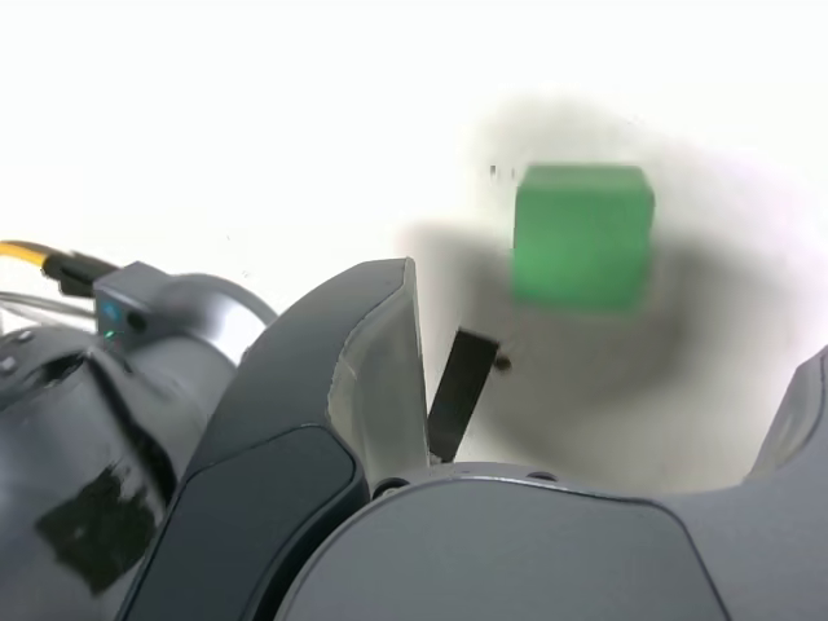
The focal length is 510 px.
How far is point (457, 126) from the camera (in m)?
0.188
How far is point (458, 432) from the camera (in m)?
0.254
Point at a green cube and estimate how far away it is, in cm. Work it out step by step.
Pixel: (582, 216)
Edges: (579, 309), (586, 165)
Apparent span = sqrt((586 - 579)^2 + (309 - 165)^2) = 144 px
Physical span ≈ 5.4 cm
Distance = focal length * physical span / apparent span = 510 * 5.4 / 144 = 19.1 cm
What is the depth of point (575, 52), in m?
0.167
